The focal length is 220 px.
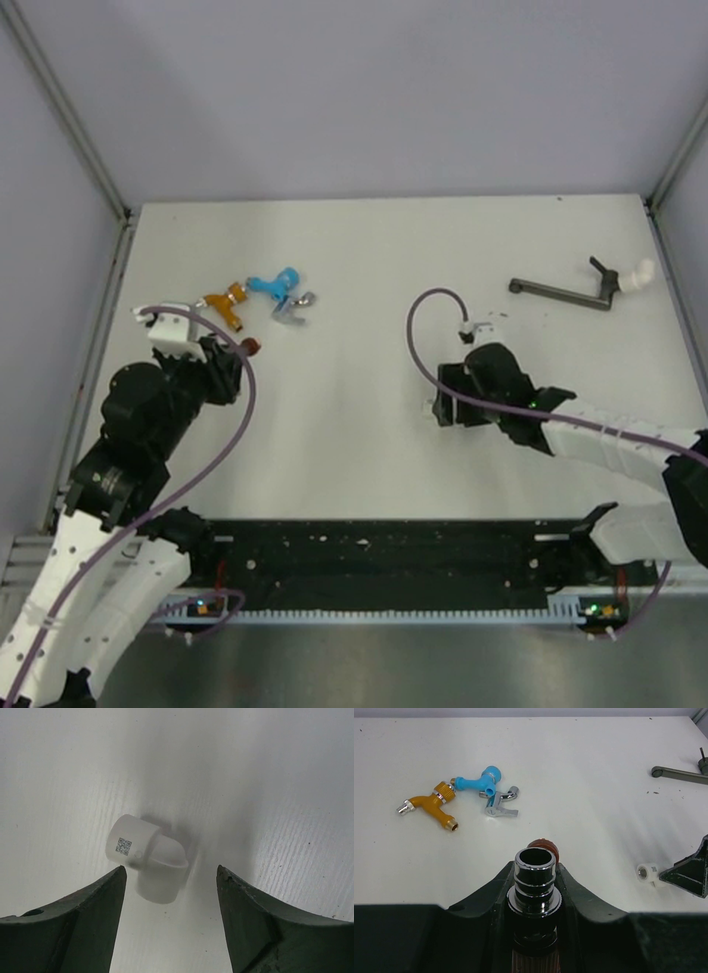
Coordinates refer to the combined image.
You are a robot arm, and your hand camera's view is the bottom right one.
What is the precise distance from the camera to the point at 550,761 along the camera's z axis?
55.0 cm

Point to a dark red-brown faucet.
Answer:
[545, 846]

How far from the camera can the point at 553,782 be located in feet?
1.704

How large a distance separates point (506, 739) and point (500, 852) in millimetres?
323

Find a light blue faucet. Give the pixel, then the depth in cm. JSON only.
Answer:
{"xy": [478, 780], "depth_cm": 43.5}

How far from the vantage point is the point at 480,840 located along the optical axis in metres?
0.419

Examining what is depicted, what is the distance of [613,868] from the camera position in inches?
17.37

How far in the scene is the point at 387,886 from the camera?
35.4cm

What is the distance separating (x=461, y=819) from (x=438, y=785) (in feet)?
0.261

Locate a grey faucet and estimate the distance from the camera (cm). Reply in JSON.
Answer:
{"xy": [494, 807], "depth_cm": 43.0}

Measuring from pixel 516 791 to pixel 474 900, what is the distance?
40.5 centimetres

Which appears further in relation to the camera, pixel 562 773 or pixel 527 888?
pixel 562 773

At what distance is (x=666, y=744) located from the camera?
673mm

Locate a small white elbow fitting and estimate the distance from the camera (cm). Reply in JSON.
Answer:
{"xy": [647, 872], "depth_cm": 43.0}

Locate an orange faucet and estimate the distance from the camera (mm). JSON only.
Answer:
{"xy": [431, 805], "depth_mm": 411}

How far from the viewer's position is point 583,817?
48.7 cm

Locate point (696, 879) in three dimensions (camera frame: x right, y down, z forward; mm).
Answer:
(271, 65, 357)

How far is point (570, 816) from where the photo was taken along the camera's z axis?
482 mm

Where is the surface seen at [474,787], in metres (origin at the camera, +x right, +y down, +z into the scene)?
(-0.120, -0.108, 0.438)

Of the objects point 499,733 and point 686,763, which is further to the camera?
point 686,763

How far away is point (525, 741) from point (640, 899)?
1.529 ft

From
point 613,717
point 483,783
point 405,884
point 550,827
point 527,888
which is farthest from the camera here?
point 613,717
